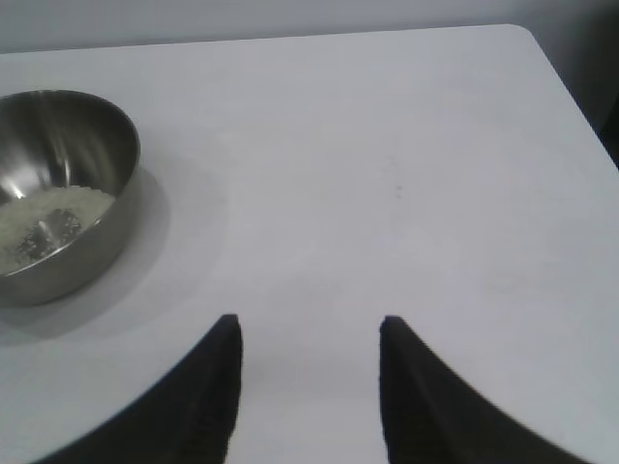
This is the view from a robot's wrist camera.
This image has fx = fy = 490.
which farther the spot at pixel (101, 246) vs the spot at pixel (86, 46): The spot at pixel (86, 46)
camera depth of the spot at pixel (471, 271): 38.9cm
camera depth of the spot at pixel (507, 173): 45.6cm
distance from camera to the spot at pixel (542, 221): 41.6cm
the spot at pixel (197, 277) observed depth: 40.5cm
